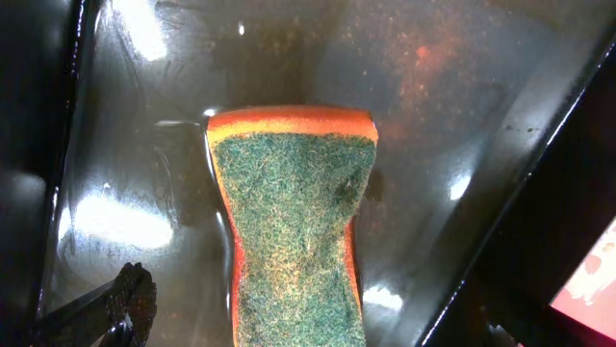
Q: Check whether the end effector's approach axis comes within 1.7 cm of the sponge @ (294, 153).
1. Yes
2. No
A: 2. No
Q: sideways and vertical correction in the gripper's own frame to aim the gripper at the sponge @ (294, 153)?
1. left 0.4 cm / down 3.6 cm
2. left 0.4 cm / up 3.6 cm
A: 2. left 0.4 cm / up 3.6 cm
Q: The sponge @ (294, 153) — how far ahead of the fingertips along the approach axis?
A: 1.8 cm.
